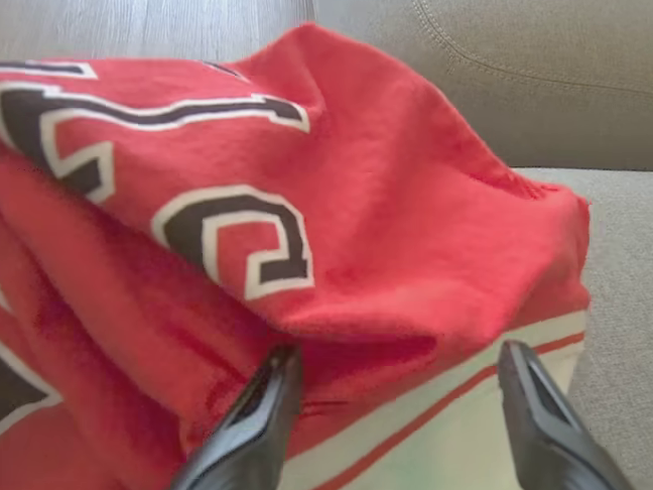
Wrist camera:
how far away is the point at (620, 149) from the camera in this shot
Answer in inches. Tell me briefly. From where the picture was taken, the point at (620, 149) is about 19 in away.
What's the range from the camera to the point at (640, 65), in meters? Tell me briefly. Looking through the camera, the point at (640, 65) is about 0.47 m away.
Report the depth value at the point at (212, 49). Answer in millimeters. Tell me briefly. From where the picture was taken, the point at (212, 49) is about 914 mm away.
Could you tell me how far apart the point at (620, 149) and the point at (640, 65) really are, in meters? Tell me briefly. The point at (640, 65) lies at a distance from the point at (620, 149) of about 0.08 m.
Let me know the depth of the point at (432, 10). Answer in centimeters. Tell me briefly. The point at (432, 10) lies at roughly 47 cm from the camera.
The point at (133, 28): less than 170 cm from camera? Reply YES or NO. YES
